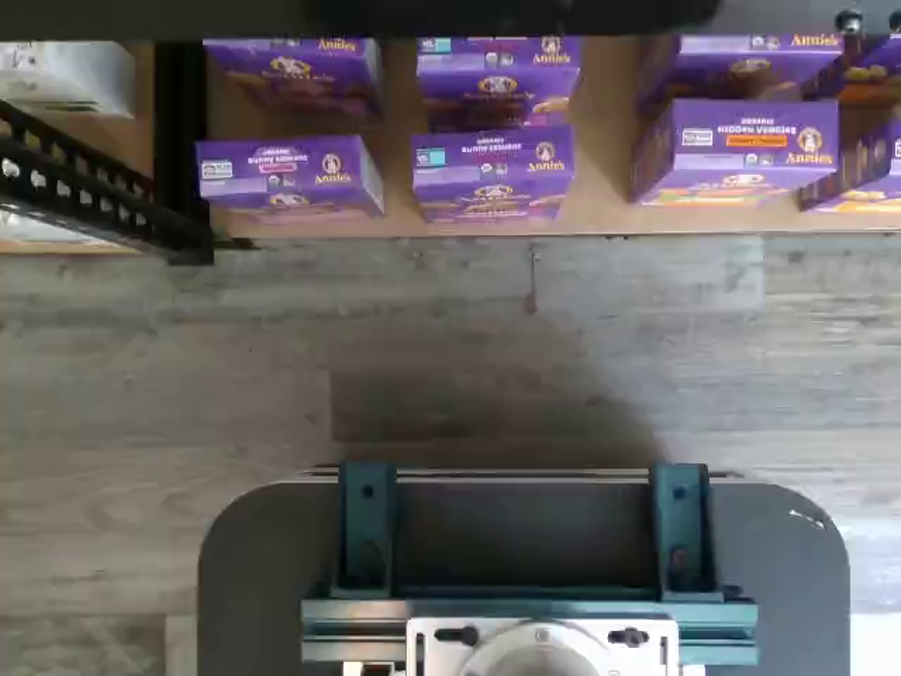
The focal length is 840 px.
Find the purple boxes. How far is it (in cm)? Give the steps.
Pixel: (494, 173)
Edge pixels: (411, 177), (574, 170)
Span in the image = sqrt((574 - 411)^2 + (177 - 170)^2) = 163 px
Physical span ≈ 13.9 cm
Distance from the camera = focal length * physical span / span in the image = 840 * 13.9 / 163 = 71.6 cm
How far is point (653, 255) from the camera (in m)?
0.99
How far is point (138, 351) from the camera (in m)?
1.01
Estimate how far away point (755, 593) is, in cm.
65.9
